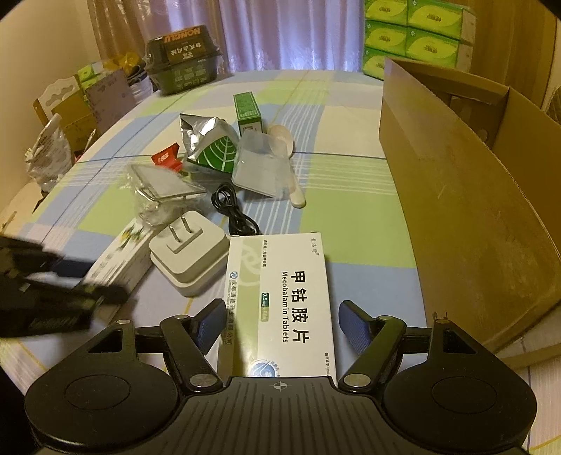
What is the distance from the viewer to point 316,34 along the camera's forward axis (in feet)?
3.611

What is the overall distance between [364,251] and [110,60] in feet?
5.513

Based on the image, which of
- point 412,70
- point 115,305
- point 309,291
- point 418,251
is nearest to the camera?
point 309,291

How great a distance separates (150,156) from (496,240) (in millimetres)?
434

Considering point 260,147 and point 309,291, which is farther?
point 260,147

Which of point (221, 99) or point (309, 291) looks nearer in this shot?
point (309, 291)

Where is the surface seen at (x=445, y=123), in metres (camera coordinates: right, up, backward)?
(0.105, 0.076, -0.130)

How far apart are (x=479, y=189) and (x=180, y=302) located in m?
0.220

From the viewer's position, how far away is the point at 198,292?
204mm

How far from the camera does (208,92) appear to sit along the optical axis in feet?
1.780

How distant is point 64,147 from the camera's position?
2.714 ft

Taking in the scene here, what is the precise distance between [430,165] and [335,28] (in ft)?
4.663

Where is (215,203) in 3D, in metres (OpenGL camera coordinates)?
(-0.065, 0.040, -0.260)

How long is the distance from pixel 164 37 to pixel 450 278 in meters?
0.716

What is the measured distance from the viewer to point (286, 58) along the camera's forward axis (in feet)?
4.149

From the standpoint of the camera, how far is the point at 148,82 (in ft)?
4.048

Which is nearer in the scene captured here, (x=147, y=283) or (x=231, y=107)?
(x=147, y=283)

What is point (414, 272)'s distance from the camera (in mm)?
201

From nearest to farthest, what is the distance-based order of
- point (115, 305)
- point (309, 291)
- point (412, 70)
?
point (309, 291) → point (115, 305) → point (412, 70)

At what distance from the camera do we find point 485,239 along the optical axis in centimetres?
9.9

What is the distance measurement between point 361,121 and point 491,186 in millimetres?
338

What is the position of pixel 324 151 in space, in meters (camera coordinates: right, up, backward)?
(0.058, 0.119, -0.326)

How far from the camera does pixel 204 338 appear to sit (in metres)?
0.104
